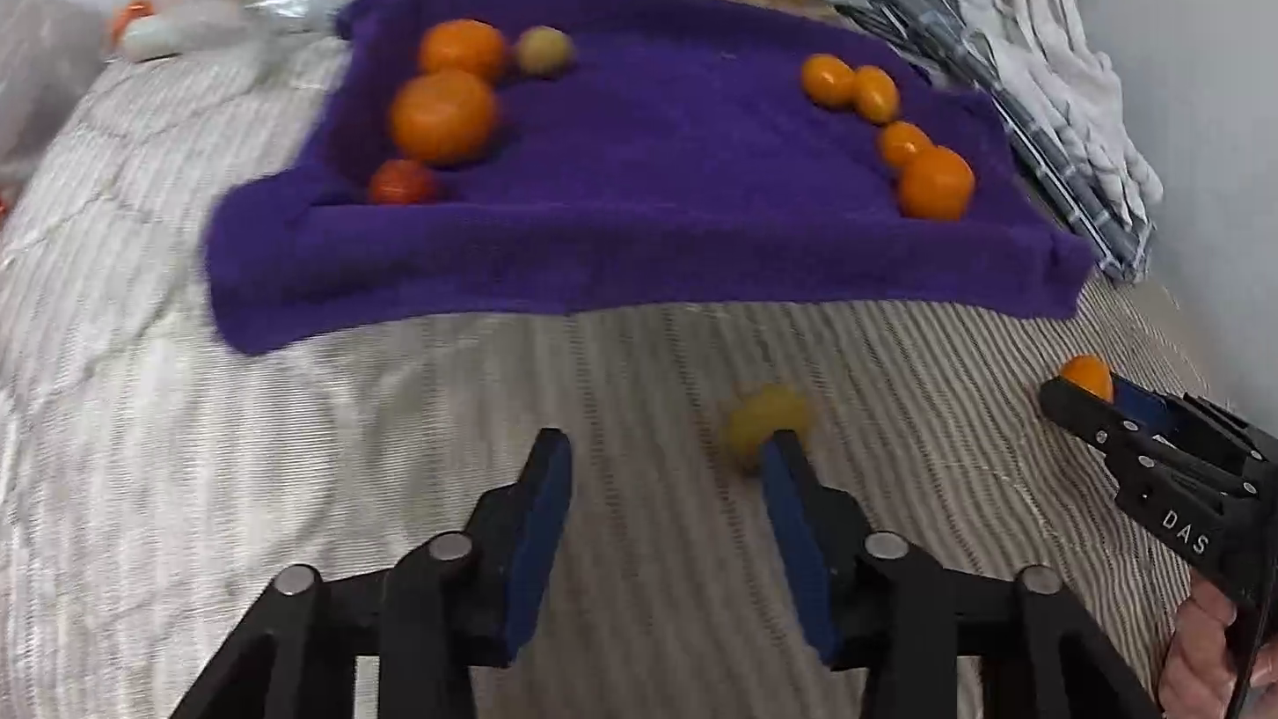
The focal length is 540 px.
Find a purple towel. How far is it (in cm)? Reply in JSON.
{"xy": [677, 169], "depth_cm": 22.8}
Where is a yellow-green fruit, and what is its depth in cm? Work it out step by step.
Position in the image: (770, 411)
Opposite edges: (725, 448), (808, 404)
Size in pixels = √((808 - 725)² + (448 - 404)²) = 94 px
Actual size ≈ 2.7 cm
Distance = focal length × actual size / size in pixels = 540 × 2.7 / 94 = 15.5 cm
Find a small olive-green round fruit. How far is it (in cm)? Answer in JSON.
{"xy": [545, 49], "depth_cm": 23.5}
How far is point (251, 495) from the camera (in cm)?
10.9
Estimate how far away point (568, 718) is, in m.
0.10
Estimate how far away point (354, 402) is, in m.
0.14
